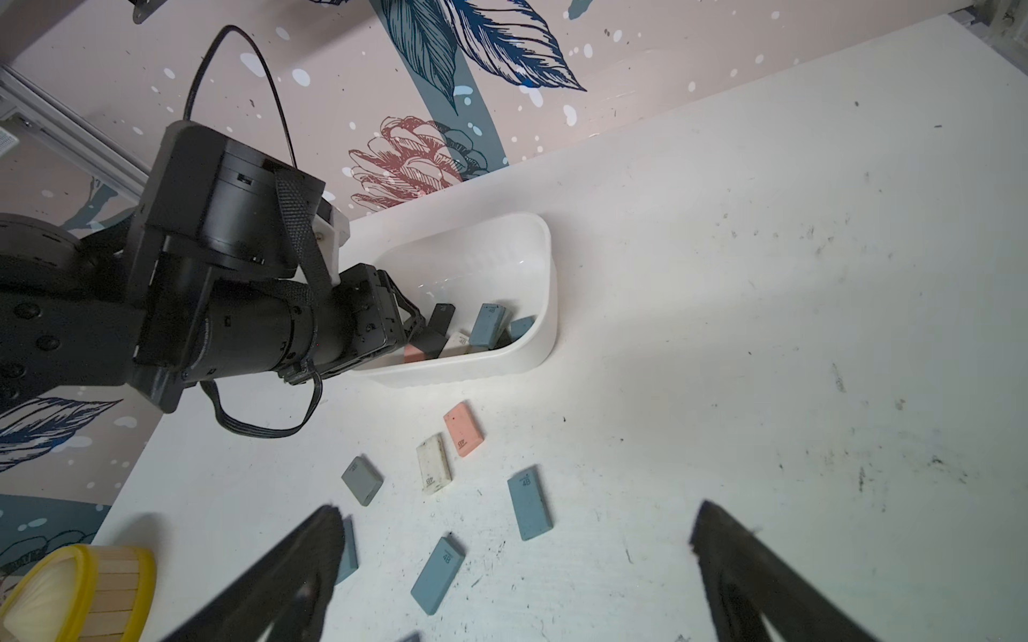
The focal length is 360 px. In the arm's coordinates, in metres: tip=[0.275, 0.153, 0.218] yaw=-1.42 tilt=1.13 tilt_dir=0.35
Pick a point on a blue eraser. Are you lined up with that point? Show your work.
Blue eraser: pixel (437, 576)
Where the gripper would land if lowered straight down: (627, 570)
Gap right in the picture ~ -0.150 m
Gap up in the picture ~ -0.003 m
Picture right, in the arm's axes = (cos(yaw), sin(yaw)) = (cos(-1.42), sin(-1.42)) = (0.150, -0.989)
Picture up, in the arm's axes = (-sin(yaw), cos(yaw)) = (0.989, 0.150)
Move = gap right * picture right + gap up * picture up = -0.150 * (0.150, -0.989) + (-0.003) * (0.989, 0.150) = (-0.025, 0.148) m
Target = tip + move = (0.275, 0.153) + (-0.025, 0.148) = (0.250, 0.301) m
Distance to move = sqrt((-0.025)**2 + 0.148**2) = 0.150 m
Lined up (within 0.02 m)? 0.150 >= 0.02, so no
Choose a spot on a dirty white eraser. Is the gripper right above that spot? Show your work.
Dirty white eraser: pixel (458, 342)
Where the gripper would land if lowered straight down: (627, 570)
Gap right in the picture ~ -0.149 m
Gap up in the picture ~ 0.199 m
Picture right, in the arm's axes = (cos(yaw), sin(yaw)) = (cos(-1.42), sin(-1.42)) = (0.150, -0.989)
Picture up, in the arm's axes = (-sin(yaw), cos(yaw)) = (0.989, 0.150)
Move = gap right * picture right + gap up * picture up = -0.149 * (0.150, -0.989) + 0.199 * (0.989, 0.150) = (0.174, 0.177) m
Target = tip + move = (0.275, 0.153) + (0.174, 0.177) = (0.449, 0.330) m
Distance to move = sqrt(0.174**2 + 0.177**2) = 0.248 m
Lined up (within 0.02 m)? 0.248 >= 0.02, so no
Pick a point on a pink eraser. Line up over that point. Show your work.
Pink eraser: pixel (466, 435)
Where the gripper would land if lowered straight down: (627, 570)
Gap right in the picture ~ -0.133 m
Gap up in the picture ~ 0.100 m
Picture right, in the arm's axes = (cos(yaw), sin(yaw)) = (cos(-1.42), sin(-1.42)) = (0.150, -0.989)
Picture up, in the arm's axes = (-sin(yaw), cos(yaw)) = (0.989, 0.150)
Move = gap right * picture right + gap up * picture up = -0.133 * (0.150, -0.989) + 0.100 * (0.989, 0.150) = (0.079, 0.147) m
Target = tip + move = (0.275, 0.153) + (0.079, 0.147) = (0.354, 0.300) m
Distance to move = sqrt(0.079**2 + 0.147**2) = 0.167 m
Lined up already (within 0.02 m)? 0.167 >= 0.02, so no
